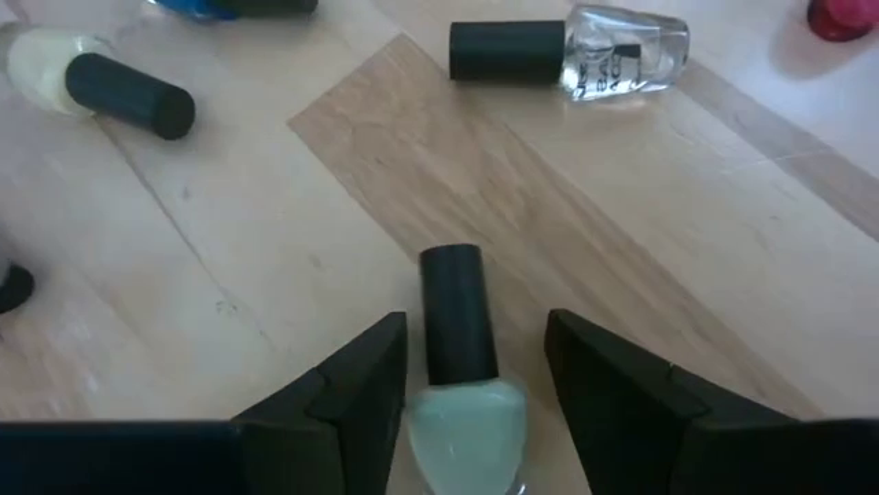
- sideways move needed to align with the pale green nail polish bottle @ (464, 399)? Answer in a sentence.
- I need to move sideways to line up with the pale green nail polish bottle @ (464, 399), and the move is 0.5 cm to the left.
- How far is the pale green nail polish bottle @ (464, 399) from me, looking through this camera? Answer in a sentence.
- The estimated depth of the pale green nail polish bottle @ (464, 399) from the camera is 9.5 cm.
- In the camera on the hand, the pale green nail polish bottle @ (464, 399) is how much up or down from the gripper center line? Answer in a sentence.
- In the end effector's frame, the pale green nail polish bottle @ (464, 399)'s up/down displacement from the approach line is 0.7 cm down.
